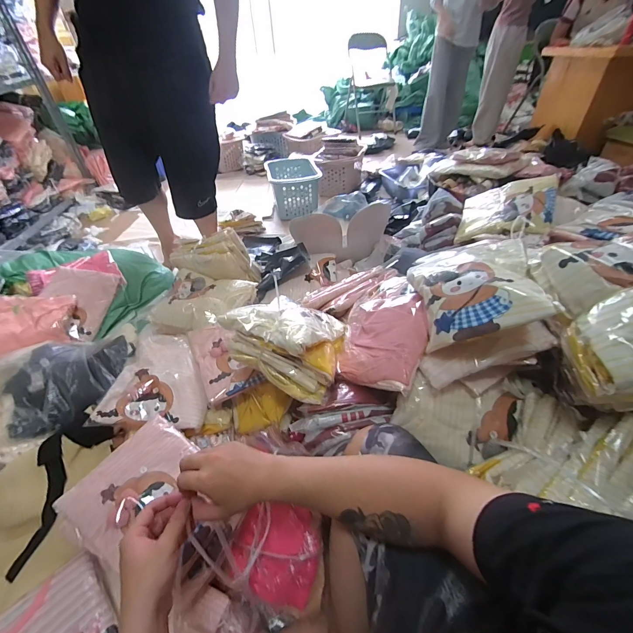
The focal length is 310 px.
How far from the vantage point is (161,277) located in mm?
1152

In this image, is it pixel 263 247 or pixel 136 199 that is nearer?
pixel 136 199

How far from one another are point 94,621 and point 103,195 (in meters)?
2.62

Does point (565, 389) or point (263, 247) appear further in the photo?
point (263, 247)

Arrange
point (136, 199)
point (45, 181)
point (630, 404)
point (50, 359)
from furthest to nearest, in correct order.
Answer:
point (45, 181) > point (136, 199) > point (50, 359) > point (630, 404)

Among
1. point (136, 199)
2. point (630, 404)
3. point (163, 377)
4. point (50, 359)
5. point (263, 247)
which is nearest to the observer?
point (630, 404)

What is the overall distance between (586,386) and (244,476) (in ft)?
1.54

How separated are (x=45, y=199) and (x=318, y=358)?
2.42m

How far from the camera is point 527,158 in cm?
147.2

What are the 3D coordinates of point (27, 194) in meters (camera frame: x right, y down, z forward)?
(-1.798, -0.758, 1.910)

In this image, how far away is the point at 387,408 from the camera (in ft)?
2.00

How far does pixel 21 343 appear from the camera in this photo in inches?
35.17

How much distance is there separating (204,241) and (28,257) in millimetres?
729

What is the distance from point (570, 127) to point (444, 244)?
5.741 ft

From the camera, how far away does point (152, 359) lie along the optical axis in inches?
31.01

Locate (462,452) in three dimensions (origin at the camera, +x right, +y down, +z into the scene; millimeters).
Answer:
(253, 237, 534)

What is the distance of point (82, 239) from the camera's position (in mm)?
1761

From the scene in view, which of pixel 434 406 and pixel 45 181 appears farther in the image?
pixel 45 181

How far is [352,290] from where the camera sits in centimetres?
91.3

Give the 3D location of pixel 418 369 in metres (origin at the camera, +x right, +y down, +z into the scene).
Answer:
(0.189, 0.097, 0.569)

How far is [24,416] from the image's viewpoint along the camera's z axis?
735mm

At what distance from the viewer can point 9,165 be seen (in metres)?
1.84

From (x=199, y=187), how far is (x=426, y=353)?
3.527 ft
